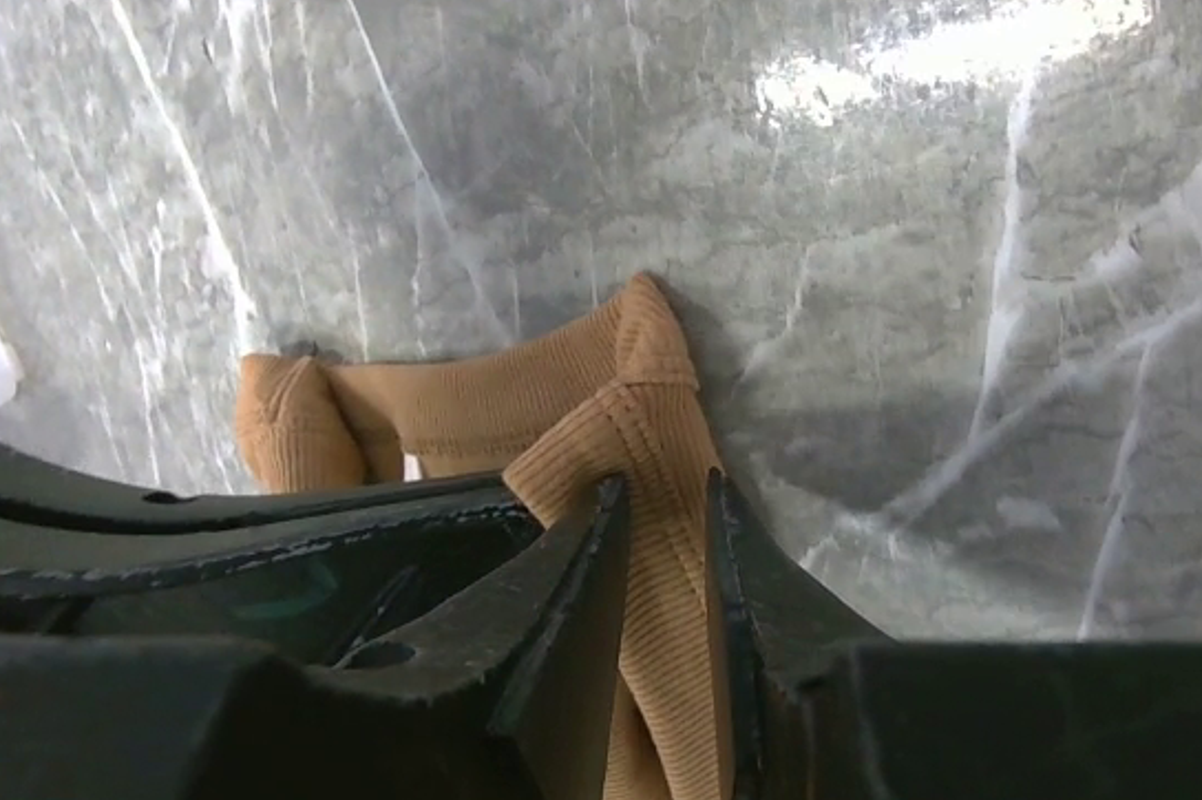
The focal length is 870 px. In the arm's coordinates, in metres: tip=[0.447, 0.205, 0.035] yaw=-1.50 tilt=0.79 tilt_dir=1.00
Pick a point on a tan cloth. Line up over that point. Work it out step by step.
Tan cloth: pixel (593, 401)
Going straight down, the gripper lands at: (672, 490)
Error right in the picture ≈ -0.015 m
Error up in the picture ≈ 0.014 m
Picture right, in the arm's axes = (cos(yaw), sin(yaw)) = (cos(-1.50), sin(-1.50)) = (0.071, -0.997)
Picture up, in the arm's axes = (-sin(yaw), cos(yaw)) = (0.997, 0.071)
Move = error right × picture right + error up × picture up = -0.015 × (0.071, -0.997) + 0.014 × (0.997, 0.071) = (0.013, 0.016) m
Goal = tip + move = (0.447, 0.205) + (0.013, 0.016) = (0.460, 0.221) m
Length of the move = √(0.013² + 0.016²) = 0.021 m
Lined up before moving (within 0.02 m)? 0.021 ≥ 0.02, so no
